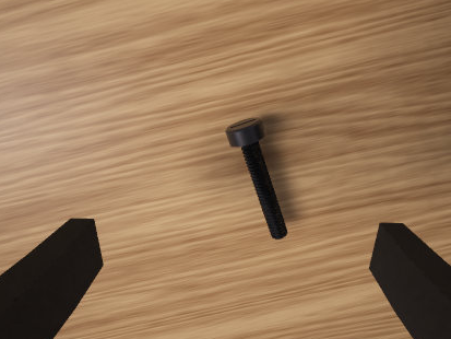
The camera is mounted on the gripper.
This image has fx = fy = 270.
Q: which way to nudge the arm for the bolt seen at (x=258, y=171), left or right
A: Right, judging by the image.
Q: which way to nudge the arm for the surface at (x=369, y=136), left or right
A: Right, judging by the image.
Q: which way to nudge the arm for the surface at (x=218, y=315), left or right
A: Left, judging by the image.
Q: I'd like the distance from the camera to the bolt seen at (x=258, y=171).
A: Estimated at 137 mm.
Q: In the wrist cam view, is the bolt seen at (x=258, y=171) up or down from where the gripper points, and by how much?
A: Approximately 13 mm up.
